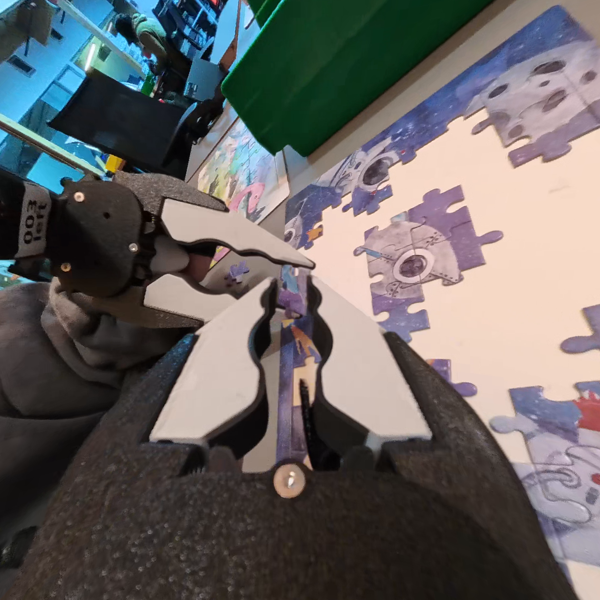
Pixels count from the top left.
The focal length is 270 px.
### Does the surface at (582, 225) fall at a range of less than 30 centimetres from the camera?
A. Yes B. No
A. Yes

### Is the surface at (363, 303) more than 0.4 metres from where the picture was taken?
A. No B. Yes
A. No

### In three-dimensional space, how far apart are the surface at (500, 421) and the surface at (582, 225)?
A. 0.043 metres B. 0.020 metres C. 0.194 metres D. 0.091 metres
D. 0.091 metres

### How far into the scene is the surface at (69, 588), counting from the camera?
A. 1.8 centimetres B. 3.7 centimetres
B. 3.7 centimetres

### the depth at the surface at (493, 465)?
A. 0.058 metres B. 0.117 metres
A. 0.058 metres

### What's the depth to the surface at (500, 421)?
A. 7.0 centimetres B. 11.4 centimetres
B. 11.4 centimetres

